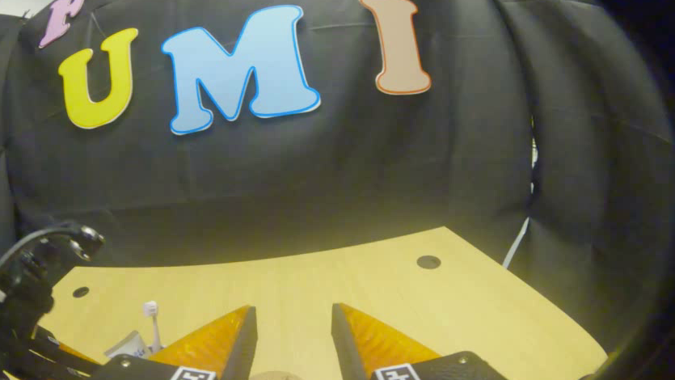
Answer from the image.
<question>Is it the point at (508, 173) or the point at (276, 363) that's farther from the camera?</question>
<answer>The point at (508, 173)</answer>
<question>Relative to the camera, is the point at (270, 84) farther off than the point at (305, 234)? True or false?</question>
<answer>False</answer>
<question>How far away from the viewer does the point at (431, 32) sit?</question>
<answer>~49.6 centimetres</answer>
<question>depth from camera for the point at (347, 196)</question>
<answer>~57.2 centimetres</answer>
